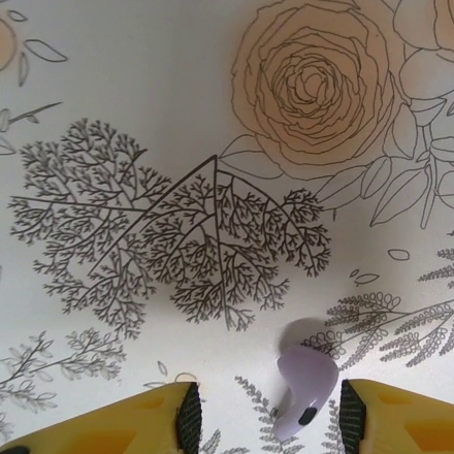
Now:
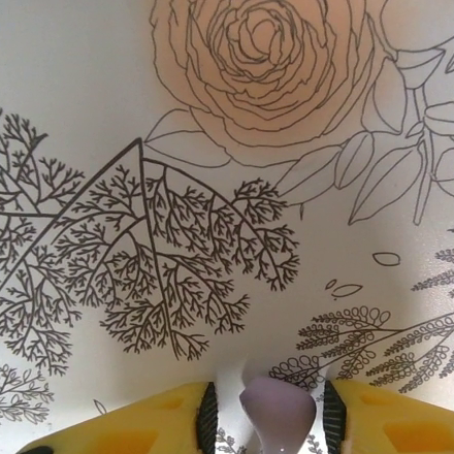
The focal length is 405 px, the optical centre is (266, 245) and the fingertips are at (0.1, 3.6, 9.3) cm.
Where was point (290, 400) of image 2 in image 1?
[317, 367]
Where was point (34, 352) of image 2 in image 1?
[115, 319]
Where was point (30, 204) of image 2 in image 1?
[127, 201]
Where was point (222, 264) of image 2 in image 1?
[270, 254]
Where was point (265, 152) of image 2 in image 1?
[309, 168]
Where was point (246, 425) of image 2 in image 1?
[281, 387]
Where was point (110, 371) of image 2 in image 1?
[174, 338]
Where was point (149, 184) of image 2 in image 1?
[219, 189]
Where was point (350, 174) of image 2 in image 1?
[372, 188]
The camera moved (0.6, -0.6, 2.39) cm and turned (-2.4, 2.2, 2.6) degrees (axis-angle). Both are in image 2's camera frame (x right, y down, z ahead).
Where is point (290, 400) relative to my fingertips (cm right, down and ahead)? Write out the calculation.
In image 1: (317, 367)
Lens distortion: small
Corrected for the turn = (317, 367) rotated by (2.4, -2.2, -2.6) degrees = (306, 346)
Shift in y = 346 - 400 = -54 px
Pixels from centre = 346 - 245 = 101 px
Depth = (focal length × move down - pixels from centre × move ahead) / shift = (405 × (-0.6) - 101 × 2.39) / (-54) = (-243 - 241.39) / (-54) = -484.39 / (-54) = 9.0 cm
Right of the camera = (x - centre x) × depth / focal length = (290 - 266) × 9.0 / 405 = 0.5 cm
Down from the camera = (y - centre y) × depth / focal length = (400 - 245) × 9.0 / 405 = 3.4 cm
Offset = (right, down, depth) - fingertips = (0.5, 3.4, 9.0) - (0.1, 3.6, 9.3) = (0.4, -0.2, -0.3) cm
If I closed now, would that point be between the fingertips? yes
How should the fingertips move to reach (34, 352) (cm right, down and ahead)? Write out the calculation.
In image 1: (115, 319)
Lens distortion: small
Corrected for the turn = (115, 319) rotated by (2.4, -2.2, -2.6) degrees = (101, 310)
Shift in x = 101 - 34 = 67 px
Pixels from centre = 101 - 266 = -165 px
Depth = (focal length × move right - pixels from centre × move ahead) / shift = (405 × 0.6 - (-165) × 2.39) / 67 = (243 - (-394.35)) / 67 = 637.35 / 67 = 9.5 cm
Right of the camera = (x - centre x) × depth / focal length = (34 - 266) × 9.5 / 405 = -5.4 cm
Down from the camera = (y - centre y) × depth / focal length = (352 - 245) × 9.5 / 405 = 2.5 cm
Offset = (right, down, depth) - fingertips = (-5.4, 2.5, 9.5) - (0.1, 3.6, 9.3) = (-5.5, -1.1, 0.2) cm
If I closed now, would that point be between the fingertips? no
